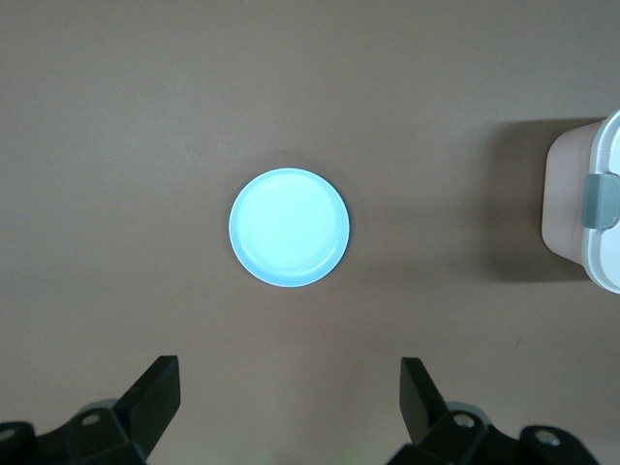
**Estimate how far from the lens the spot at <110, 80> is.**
56.1 centimeters

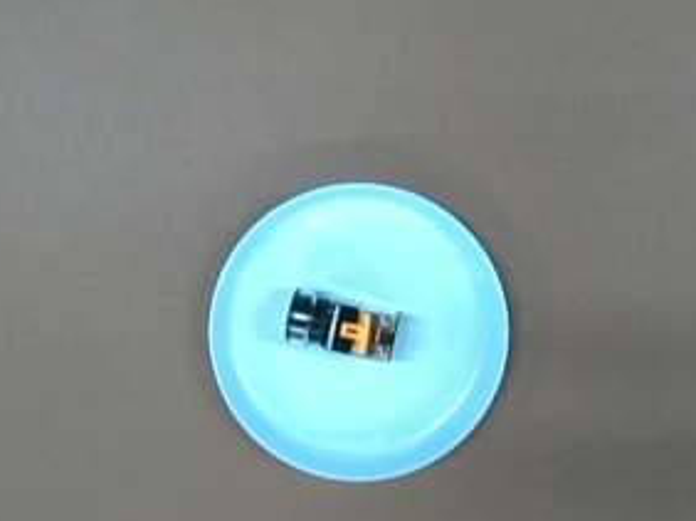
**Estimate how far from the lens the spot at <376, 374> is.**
60.9 centimeters

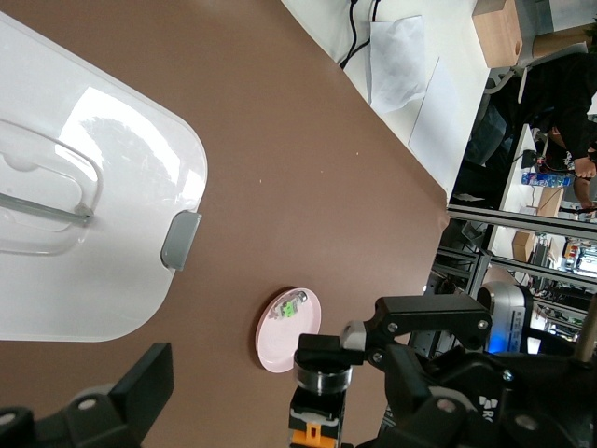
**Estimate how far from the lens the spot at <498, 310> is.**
32.3 centimeters

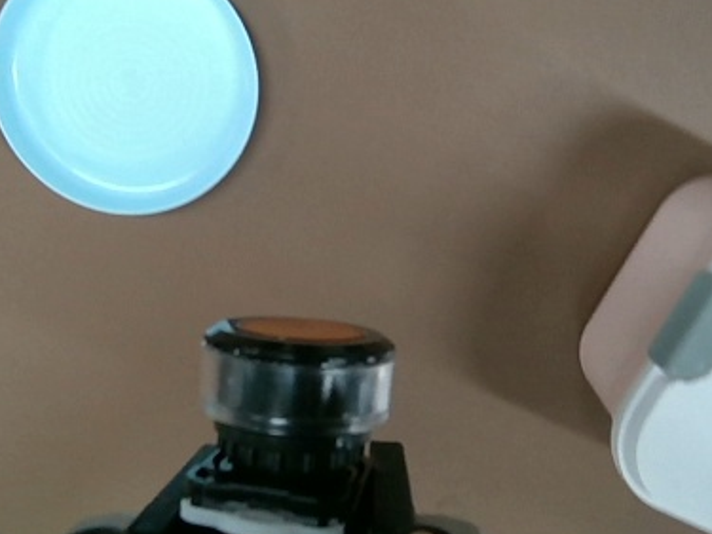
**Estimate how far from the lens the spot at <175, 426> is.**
61.1 centimeters

